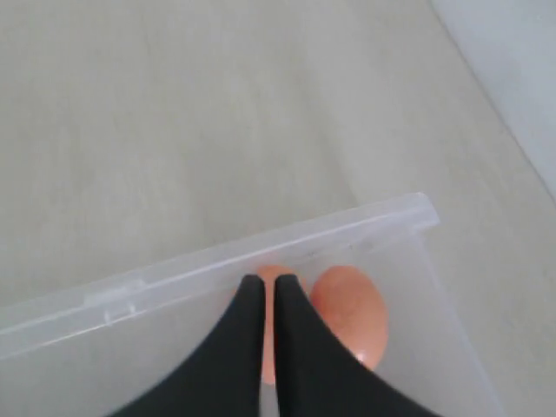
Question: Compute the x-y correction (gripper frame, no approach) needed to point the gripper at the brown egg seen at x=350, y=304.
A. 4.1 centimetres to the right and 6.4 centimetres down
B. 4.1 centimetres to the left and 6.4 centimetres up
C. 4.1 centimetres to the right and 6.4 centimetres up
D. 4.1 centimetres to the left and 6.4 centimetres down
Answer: A

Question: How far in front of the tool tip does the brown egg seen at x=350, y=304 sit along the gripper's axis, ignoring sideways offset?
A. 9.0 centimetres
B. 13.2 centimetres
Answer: A

